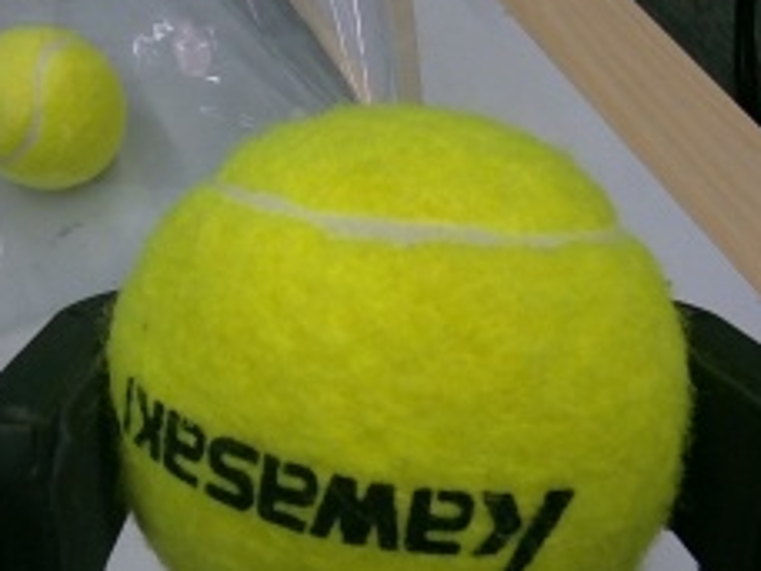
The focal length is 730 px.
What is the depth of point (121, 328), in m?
0.078
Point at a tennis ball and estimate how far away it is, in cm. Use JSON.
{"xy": [402, 372], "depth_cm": 6.2}
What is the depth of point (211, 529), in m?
0.070
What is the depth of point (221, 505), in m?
0.068
